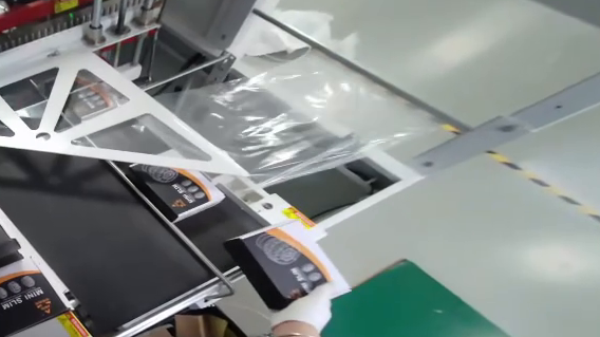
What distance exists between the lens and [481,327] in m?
0.997

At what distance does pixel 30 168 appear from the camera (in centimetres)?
61.6

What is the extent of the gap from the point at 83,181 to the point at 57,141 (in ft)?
0.414

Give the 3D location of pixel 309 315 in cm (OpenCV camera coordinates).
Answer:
(4.1, 28.8, 58.0)

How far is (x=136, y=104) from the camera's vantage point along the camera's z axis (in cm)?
71.7

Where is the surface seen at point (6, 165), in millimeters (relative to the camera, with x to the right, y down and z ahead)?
(-553, -60, 588)

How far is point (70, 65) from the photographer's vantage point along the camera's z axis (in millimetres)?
712

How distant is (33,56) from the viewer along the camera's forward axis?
2.210 feet

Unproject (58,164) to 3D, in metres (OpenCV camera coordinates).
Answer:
(-0.456, -0.056, 0.661)

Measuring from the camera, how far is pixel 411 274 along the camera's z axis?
3.197 ft

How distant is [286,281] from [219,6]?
1101mm

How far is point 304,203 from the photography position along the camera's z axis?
121.6cm

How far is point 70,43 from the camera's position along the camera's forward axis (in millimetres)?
736

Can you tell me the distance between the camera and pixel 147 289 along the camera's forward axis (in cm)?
55.8
